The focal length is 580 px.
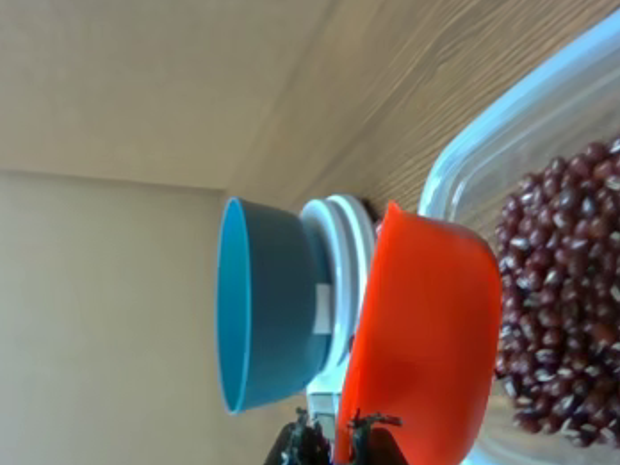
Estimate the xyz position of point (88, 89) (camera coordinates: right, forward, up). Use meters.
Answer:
(-0.286, 0.778, 0.185)

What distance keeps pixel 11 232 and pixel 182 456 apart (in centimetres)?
55.6

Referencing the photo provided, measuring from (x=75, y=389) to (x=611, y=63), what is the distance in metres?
1.20

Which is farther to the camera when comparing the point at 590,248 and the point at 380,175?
the point at 380,175

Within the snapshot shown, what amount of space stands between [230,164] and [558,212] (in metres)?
0.94

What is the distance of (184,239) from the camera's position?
4.135 feet

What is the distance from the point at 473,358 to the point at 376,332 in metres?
0.02

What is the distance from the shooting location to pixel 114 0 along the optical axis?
0.59 m

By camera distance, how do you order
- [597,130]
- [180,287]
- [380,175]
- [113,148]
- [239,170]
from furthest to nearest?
[180,287] → [239,170] → [113,148] → [380,175] → [597,130]

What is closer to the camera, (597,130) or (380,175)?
(597,130)

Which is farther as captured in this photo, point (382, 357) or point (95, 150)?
point (95, 150)

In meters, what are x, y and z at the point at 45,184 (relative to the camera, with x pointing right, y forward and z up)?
(-0.518, 1.182, 0.094)

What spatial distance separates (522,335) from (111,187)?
114.1 centimetres

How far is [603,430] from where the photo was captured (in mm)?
167

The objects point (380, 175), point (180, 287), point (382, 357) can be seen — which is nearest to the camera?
point (382, 357)

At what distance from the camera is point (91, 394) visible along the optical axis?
1.17 meters

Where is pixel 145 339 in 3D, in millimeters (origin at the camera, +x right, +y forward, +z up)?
(-334, 1210, -220)

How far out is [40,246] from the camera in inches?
46.10

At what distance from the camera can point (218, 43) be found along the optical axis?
66.3cm

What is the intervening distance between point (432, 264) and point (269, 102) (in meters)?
0.71

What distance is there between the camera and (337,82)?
1.832 feet

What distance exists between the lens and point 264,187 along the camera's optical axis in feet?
2.82

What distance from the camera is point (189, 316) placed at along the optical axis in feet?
4.08
